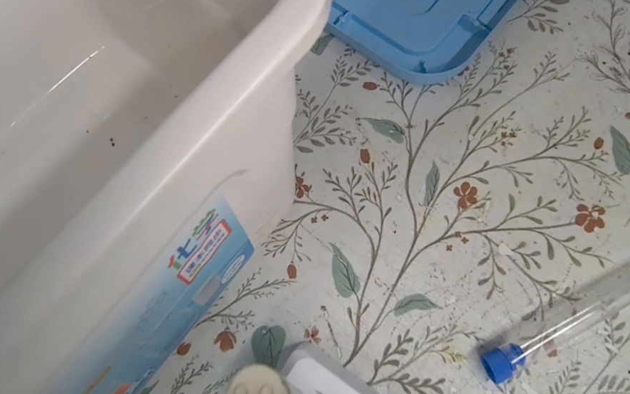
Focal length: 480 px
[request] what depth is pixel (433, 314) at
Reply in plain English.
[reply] In this image, the depth of pixel (433, 314) is roughly 0.275 m.
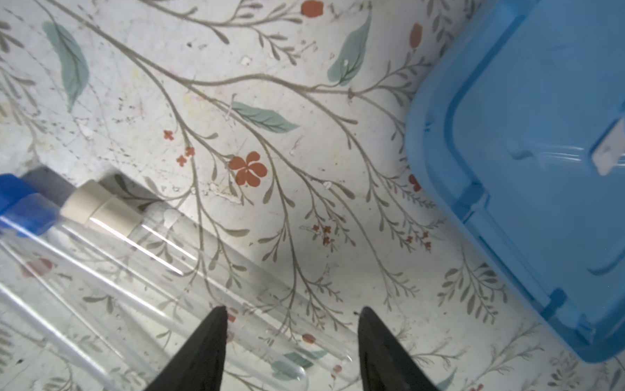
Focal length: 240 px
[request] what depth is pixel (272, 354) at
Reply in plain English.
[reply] In this image, the depth of pixel (272, 354) is roughly 0.131 m.
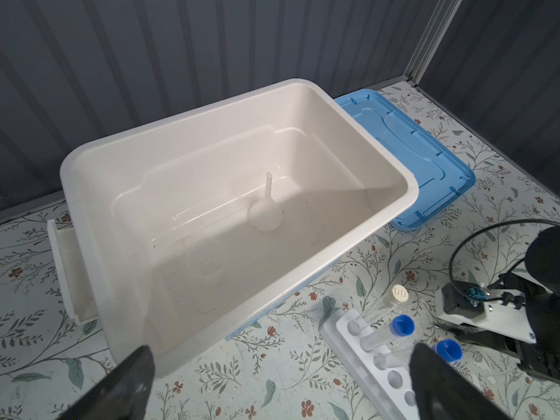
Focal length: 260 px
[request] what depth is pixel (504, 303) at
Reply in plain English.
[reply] In this image, the depth of pixel (504, 303) is roughly 0.278 m.
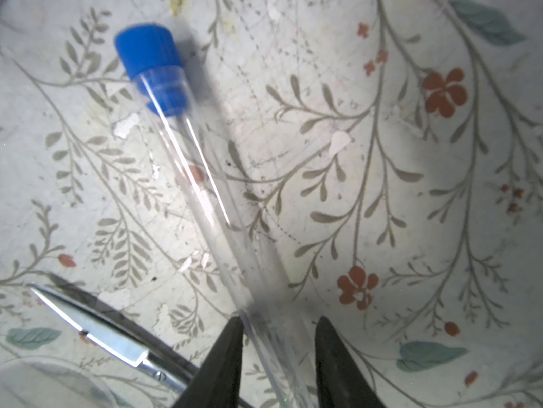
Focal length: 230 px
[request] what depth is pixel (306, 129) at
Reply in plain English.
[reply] In this image, the depth of pixel (306, 129) is roughly 0.080 m.
